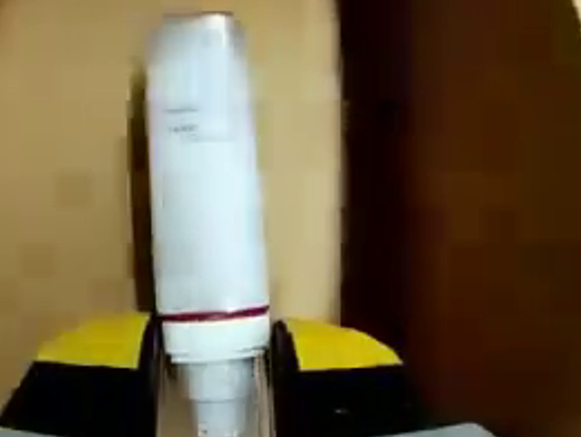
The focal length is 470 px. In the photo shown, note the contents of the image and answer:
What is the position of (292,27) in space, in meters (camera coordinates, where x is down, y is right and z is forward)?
(-0.068, 0.002, 0.159)

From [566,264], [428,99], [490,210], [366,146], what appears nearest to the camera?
[566,264]

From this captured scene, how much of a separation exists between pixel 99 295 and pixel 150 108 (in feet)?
0.20

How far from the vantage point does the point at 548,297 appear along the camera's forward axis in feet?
0.28

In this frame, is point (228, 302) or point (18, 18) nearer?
point (228, 302)

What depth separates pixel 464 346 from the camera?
11.1 cm

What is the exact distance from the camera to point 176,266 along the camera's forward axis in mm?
114

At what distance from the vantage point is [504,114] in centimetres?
10.0

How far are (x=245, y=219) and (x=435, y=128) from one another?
0.06 m

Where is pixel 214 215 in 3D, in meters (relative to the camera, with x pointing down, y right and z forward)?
(-0.001, -0.018, 0.114)

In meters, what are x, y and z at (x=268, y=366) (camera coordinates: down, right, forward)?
(0.040, -0.005, 0.121)

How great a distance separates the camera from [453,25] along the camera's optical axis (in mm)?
117

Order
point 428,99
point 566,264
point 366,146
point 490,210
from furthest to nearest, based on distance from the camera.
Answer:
point 366,146 > point 428,99 > point 490,210 > point 566,264

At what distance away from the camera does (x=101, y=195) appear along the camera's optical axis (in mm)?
139

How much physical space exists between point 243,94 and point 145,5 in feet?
0.21

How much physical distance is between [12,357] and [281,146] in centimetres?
11.3

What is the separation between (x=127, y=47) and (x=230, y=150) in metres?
0.06

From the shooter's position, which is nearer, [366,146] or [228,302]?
[228,302]

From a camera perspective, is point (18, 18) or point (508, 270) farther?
point (18, 18)

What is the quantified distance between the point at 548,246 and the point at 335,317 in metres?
0.08

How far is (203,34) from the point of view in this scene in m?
0.12

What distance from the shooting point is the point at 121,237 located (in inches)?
5.46

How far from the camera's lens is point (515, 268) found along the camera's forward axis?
96mm
